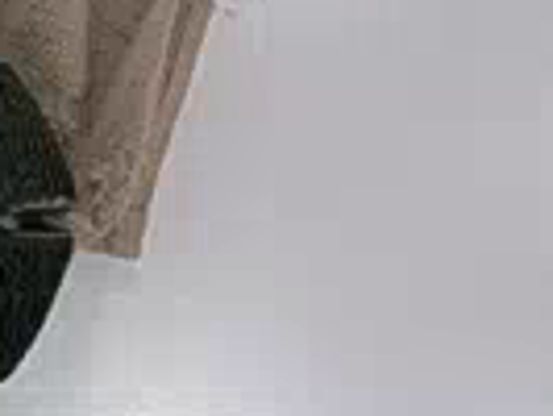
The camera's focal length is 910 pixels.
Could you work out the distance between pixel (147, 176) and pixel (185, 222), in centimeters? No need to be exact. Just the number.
3

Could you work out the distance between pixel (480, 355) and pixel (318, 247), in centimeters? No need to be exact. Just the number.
11

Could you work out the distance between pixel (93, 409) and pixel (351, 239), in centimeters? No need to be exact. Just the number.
11

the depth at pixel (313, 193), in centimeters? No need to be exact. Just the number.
32

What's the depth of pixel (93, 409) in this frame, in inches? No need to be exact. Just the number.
10

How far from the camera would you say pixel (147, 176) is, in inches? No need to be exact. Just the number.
10

